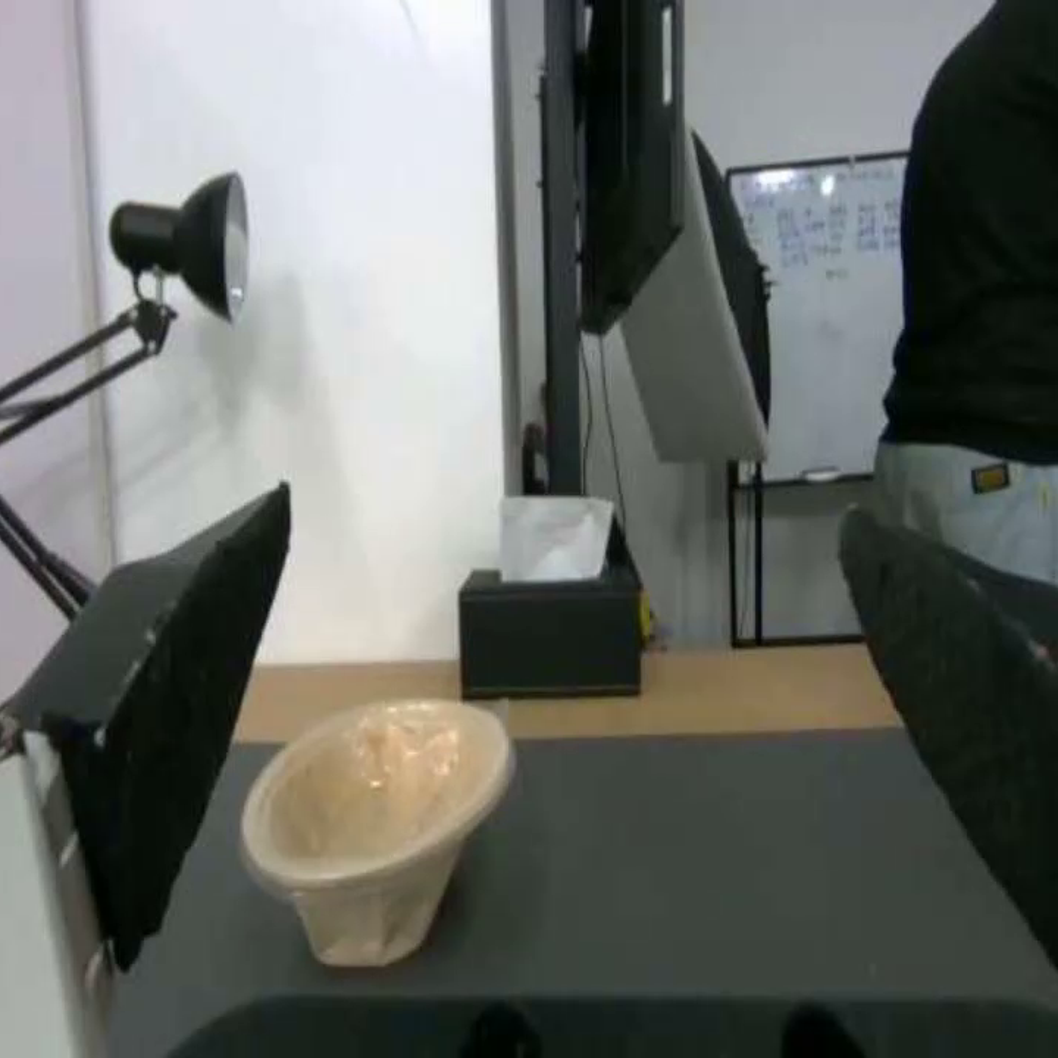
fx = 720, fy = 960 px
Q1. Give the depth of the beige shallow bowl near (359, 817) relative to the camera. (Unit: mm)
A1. roughly 486mm

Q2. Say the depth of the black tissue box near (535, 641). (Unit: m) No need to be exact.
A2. roughly 0.78m

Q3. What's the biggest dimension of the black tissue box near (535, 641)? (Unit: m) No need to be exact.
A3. roughly 0.19m

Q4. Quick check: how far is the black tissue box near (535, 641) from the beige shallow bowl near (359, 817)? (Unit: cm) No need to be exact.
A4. roughly 33cm

